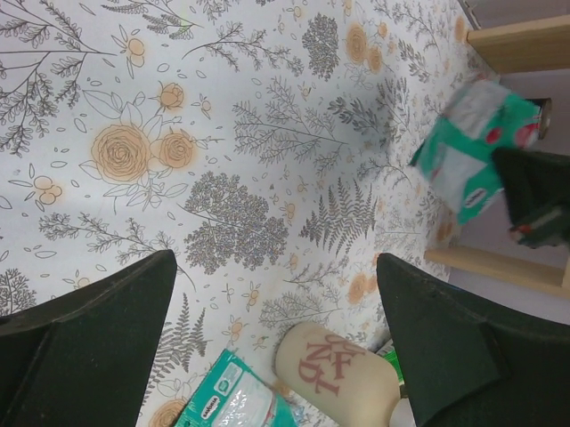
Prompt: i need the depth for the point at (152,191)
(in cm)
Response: 26.0

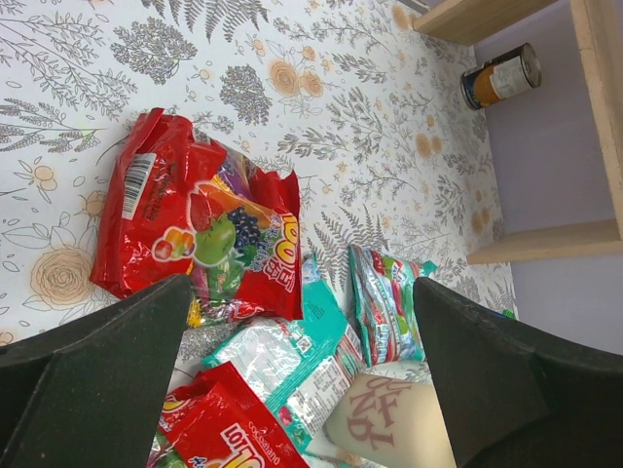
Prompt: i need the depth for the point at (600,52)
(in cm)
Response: 46.5

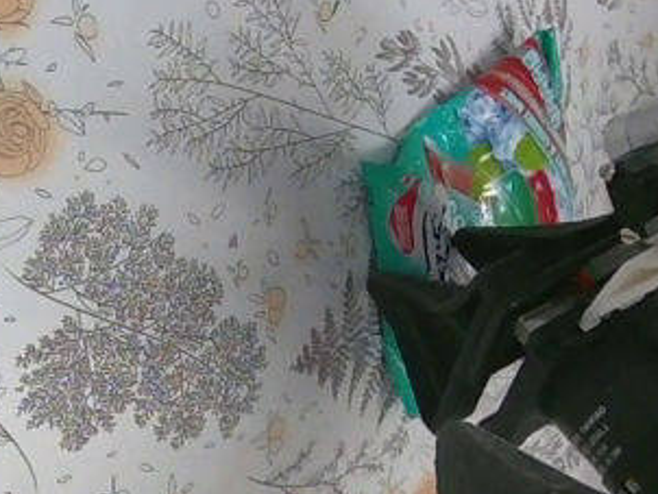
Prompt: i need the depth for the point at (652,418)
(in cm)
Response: 29.3

